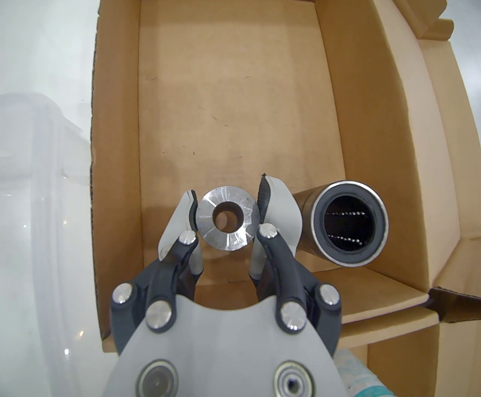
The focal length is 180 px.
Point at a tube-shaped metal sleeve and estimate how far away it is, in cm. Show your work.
Pixel: (309, 208)
Opposite edges: (338, 181), (346, 266)
Span in pixels = sqrt((346 - 338)**2 + (266 - 181)**2) = 85 px
Actual span ~ 5.0 cm
Depth = focal length * actual span / span in pixels = 180 * 5.0 / 85 = 10.6 cm
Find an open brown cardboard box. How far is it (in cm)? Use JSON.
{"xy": [232, 94], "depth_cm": 17.8}
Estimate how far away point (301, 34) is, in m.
0.192
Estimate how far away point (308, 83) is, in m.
0.187
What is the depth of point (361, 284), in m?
0.135
